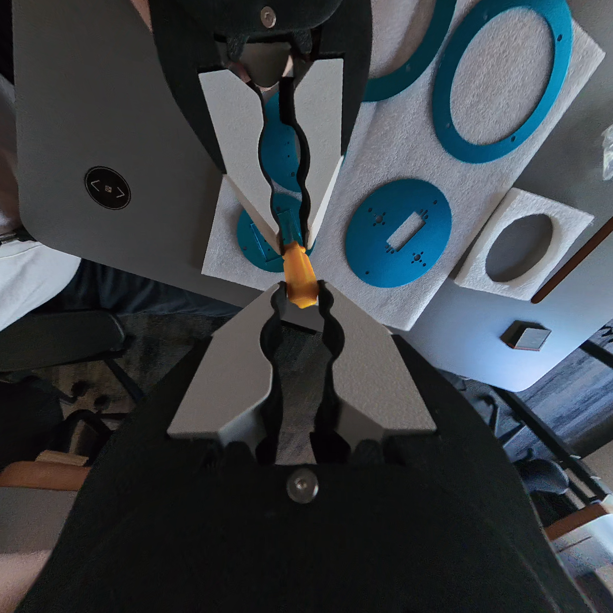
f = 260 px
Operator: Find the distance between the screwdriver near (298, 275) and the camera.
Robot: approx. 146 mm
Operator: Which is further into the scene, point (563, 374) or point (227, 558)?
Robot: point (563, 374)
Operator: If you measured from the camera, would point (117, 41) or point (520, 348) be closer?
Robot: point (117, 41)
